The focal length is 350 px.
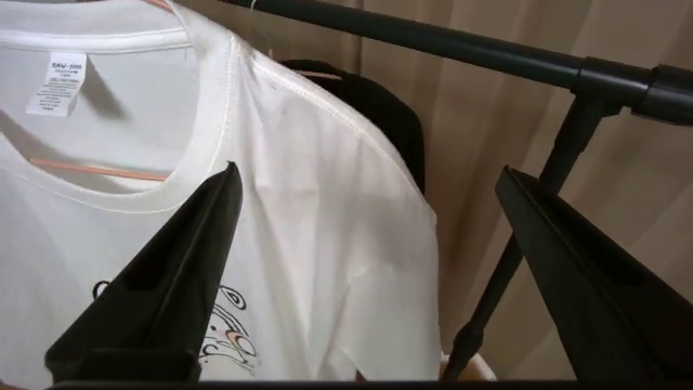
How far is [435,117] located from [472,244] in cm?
34.3

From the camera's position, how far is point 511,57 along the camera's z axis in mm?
260

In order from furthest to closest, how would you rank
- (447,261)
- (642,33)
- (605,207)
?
(447,261) → (605,207) → (642,33)

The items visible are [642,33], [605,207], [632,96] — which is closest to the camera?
[632,96]

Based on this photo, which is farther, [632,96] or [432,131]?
[432,131]

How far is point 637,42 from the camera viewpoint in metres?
0.473

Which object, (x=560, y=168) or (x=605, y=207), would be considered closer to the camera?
(x=560, y=168)

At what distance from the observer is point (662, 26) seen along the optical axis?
447 mm

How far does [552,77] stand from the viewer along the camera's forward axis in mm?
249

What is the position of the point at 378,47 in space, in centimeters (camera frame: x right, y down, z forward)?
(6.7, -30.1, 71.2)

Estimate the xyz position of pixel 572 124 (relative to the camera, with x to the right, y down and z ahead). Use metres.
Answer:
(0.168, -0.053, 0.259)

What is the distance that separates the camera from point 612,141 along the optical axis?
0.563 m

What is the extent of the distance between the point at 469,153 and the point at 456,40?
49.2 centimetres

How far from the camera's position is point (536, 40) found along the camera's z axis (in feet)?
1.772

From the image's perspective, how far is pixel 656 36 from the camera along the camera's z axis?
45.7 centimetres

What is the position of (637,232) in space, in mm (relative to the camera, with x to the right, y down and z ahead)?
(512, 66, 610)

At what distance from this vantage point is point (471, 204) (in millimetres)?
809

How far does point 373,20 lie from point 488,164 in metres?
0.500

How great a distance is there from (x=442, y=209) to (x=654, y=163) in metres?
0.418

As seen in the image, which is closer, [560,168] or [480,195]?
[560,168]

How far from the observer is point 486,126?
0.682 meters

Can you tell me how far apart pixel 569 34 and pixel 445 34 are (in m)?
0.356

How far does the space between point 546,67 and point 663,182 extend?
466mm
